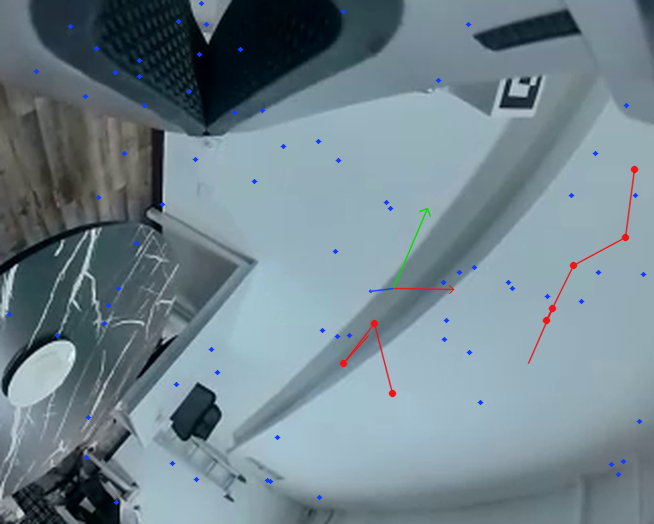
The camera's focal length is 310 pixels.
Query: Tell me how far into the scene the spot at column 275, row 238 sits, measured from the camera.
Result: 1.51 m
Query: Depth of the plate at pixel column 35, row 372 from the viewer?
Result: 0.33 m
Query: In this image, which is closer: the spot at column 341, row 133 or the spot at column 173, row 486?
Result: the spot at column 341, row 133
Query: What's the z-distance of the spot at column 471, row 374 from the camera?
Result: 1.48 m
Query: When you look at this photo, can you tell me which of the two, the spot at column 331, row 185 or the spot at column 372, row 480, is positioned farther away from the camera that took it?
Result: the spot at column 372, row 480
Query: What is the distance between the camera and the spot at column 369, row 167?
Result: 1.18 m
